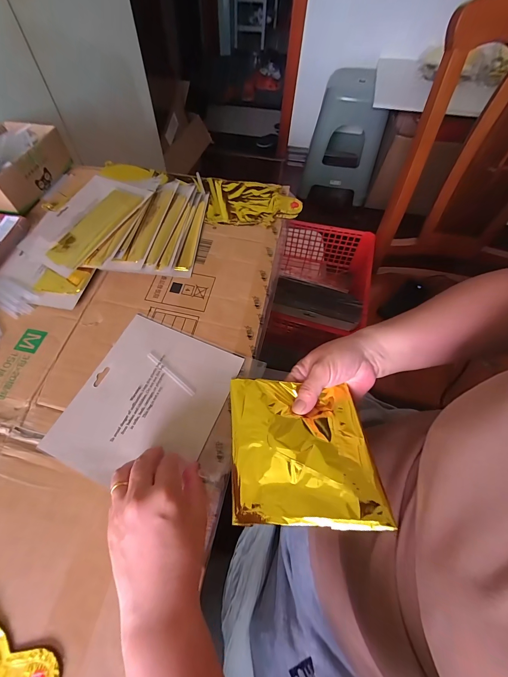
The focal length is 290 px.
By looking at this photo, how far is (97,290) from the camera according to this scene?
406 mm

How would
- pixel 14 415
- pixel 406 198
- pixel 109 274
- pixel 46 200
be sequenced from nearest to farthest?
pixel 14 415 → pixel 109 274 → pixel 46 200 → pixel 406 198

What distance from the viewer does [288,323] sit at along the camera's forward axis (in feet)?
2.444

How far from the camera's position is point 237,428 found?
0.323 meters

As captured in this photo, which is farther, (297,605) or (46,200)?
(46,200)

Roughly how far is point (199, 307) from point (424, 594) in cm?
34.7

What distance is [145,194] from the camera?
0.446m

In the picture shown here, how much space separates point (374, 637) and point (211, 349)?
1.046ft

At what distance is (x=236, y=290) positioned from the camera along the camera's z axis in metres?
0.428

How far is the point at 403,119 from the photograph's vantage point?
143.4cm

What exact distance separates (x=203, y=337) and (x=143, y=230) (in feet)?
0.683

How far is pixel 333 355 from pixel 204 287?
20.8 centimetres

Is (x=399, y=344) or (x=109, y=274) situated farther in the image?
(x=109, y=274)

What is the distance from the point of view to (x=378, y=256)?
0.922 m

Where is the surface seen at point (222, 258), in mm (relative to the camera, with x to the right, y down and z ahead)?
(-54, -131, 458)

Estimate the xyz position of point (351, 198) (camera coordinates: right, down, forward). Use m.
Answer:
(0.578, -0.879, 1.850)

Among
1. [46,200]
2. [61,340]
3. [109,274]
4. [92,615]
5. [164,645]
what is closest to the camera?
[164,645]

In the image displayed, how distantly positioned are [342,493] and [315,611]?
0.652 ft

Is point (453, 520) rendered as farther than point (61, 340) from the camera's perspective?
No

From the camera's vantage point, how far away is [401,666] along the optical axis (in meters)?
0.260

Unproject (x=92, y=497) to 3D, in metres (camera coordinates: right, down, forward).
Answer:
(-0.165, 0.159, 0.283)

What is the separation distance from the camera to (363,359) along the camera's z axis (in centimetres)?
33.9

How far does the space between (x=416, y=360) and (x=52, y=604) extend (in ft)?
1.407
